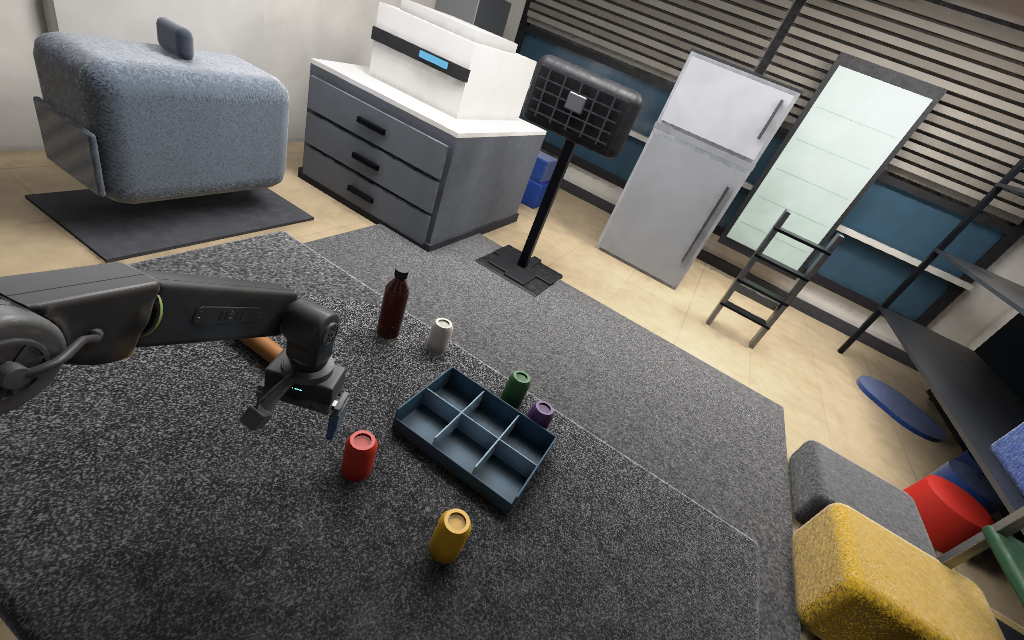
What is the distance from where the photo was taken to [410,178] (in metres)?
3.033

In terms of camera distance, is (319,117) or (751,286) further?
(751,286)

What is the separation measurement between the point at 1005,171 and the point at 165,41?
6.286m

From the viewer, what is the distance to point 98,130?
1.949 metres

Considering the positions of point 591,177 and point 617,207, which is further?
point 591,177

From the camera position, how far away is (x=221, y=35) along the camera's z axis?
120.10 inches

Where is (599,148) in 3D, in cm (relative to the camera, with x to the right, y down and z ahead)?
(54.2, -106.1, 273.1)

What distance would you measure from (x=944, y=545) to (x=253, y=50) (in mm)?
5459

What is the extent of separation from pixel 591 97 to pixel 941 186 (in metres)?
3.878

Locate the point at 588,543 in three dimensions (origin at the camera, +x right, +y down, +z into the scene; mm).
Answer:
(151, 442, 872)

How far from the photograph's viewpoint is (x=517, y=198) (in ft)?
13.626

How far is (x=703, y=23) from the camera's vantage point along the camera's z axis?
448.9 centimetres

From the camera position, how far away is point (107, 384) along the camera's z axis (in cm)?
80.3

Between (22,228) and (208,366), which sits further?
(22,228)

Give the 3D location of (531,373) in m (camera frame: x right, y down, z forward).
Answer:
(0.109, 0.300, 2.478)

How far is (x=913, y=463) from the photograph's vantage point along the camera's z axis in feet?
10.388

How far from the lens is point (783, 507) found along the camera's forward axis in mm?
2287

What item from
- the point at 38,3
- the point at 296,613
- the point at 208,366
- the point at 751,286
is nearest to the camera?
the point at 296,613

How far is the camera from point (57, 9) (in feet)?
7.688

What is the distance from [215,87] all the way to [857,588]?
3.551 metres

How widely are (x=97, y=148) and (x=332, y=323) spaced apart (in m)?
2.271

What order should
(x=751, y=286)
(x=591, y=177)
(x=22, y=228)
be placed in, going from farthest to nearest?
(x=591, y=177) > (x=751, y=286) > (x=22, y=228)

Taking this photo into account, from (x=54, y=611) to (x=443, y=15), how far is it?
3.470 metres
